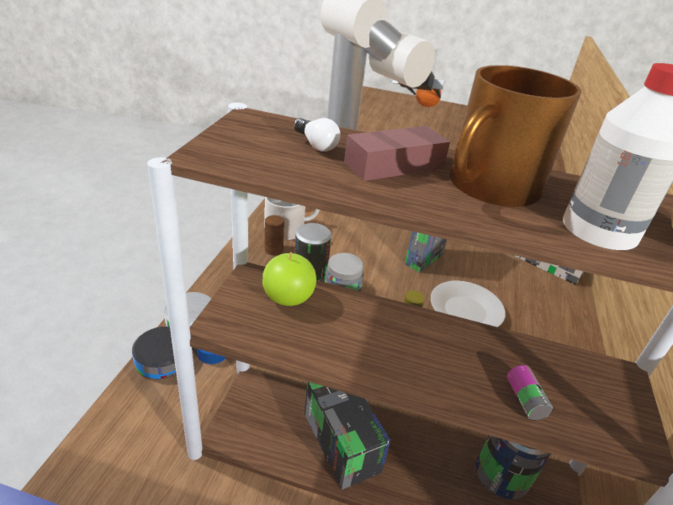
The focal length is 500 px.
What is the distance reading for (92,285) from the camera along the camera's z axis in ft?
7.409

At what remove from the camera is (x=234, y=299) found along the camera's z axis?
1.982 ft

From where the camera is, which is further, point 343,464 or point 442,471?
point 442,471

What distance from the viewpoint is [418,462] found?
68.5 centimetres

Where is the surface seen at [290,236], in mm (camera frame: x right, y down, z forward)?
(-100, -34, 1092)

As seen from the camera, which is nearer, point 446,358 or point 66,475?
point 446,358

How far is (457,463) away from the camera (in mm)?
689

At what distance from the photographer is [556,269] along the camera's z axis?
1.075 m

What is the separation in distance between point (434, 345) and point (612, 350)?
19.18 inches

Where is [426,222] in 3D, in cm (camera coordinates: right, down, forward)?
(6.9, -2.3, 38.6)

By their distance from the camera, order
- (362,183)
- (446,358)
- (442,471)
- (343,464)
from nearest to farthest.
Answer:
(362,183) → (446,358) → (343,464) → (442,471)

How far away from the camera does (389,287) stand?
0.997 m

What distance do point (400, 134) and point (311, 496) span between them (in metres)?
0.468

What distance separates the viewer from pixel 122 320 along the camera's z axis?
6.910ft

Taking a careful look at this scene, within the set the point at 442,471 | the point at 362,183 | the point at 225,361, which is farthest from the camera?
the point at 225,361

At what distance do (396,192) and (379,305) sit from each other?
0.230 m

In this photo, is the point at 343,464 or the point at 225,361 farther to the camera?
the point at 225,361

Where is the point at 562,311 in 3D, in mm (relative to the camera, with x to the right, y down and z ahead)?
(445, 117, 987)

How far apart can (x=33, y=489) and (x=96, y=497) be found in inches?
3.07

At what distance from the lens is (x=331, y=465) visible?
2.174 ft

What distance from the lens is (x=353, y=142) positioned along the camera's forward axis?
434 mm

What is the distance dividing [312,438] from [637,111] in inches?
21.96

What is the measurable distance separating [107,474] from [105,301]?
1.703 meters
